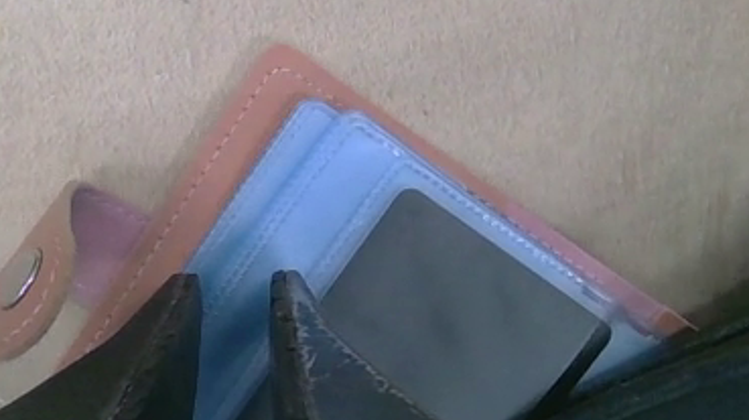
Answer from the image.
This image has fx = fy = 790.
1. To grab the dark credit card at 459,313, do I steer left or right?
Right.
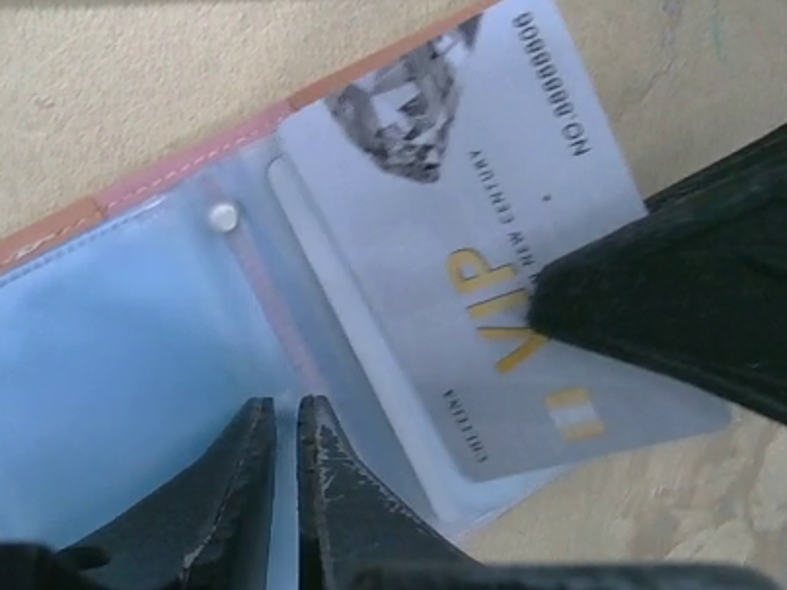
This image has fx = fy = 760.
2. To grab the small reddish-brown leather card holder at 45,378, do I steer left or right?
Left.
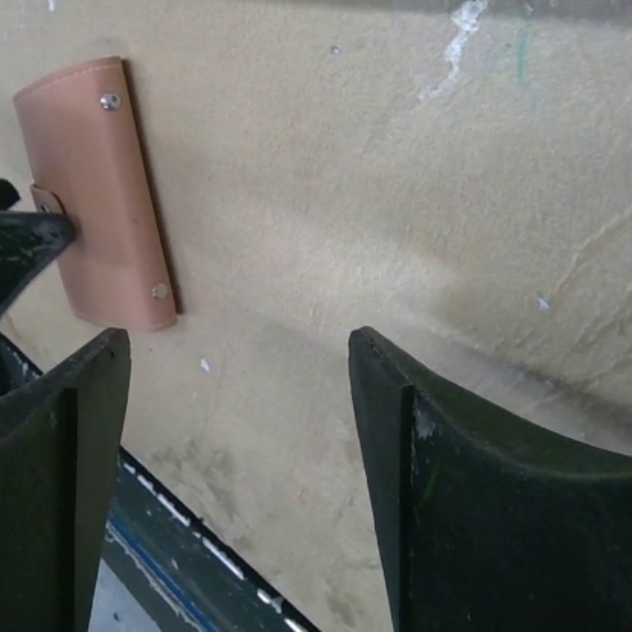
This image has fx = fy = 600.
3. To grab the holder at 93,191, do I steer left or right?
Left.
